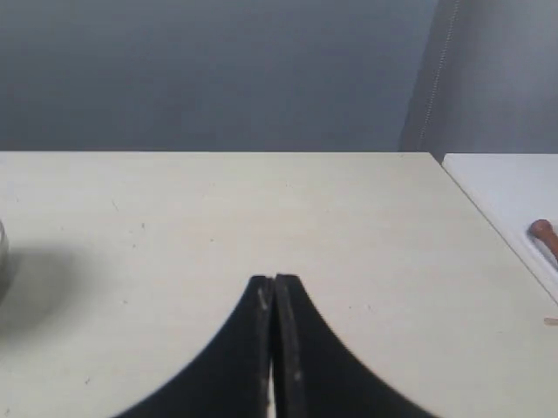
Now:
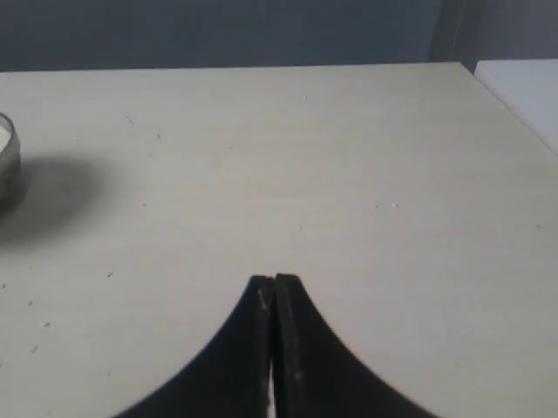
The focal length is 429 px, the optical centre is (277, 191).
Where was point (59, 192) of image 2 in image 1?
[43, 287]
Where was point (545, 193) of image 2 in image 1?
[505, 297]
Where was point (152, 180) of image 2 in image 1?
[135, 275]
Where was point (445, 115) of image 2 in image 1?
[415, 208]
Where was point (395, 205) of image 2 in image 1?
[367, 308]
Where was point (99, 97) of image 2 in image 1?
[87, 179]
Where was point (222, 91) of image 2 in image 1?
[207, 175]
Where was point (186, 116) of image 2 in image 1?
[170, 202]
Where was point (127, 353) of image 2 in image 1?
out of view
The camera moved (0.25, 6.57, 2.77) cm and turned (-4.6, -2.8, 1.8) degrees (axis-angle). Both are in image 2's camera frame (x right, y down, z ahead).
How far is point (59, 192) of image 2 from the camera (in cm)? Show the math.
Same point in image 1: (43, 287)
Lens distortion: small
Without the rotation = (43, 287) rotated by (4.6, 2.8, -1.8) degrees = (75, 256)
Shift in y = 256 - 192 = 64 px
Pixels from centre = 256 - 191 = 65 px
Depth = (focal length · move down - pixels from centre · move ahead) / shift = (429 · 6.57 - 65 · 2.77) / 64 = (2818.53 - 180.05) / 64 = 2638.48 / 64 = 41.2 cm
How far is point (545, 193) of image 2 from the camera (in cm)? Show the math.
Same point in image 1: (505, 297)
Lens distortion: small
Without the rotation = (505, 297) rotated by (4.6, 2.8, -1.8) degrees = (531, 256)
Shift in y = 256 - 193 = 63 px
Pixels from centre = 256 - 191 = 65 px
Depth = (focal length · move down - pixels from centre · move ahead) / shift = (429 · 6.57 - 65 · 2.77) / 63 = (2818.53 - 180.05) / 63 = 2638.48 / 63 = 41.9 cm
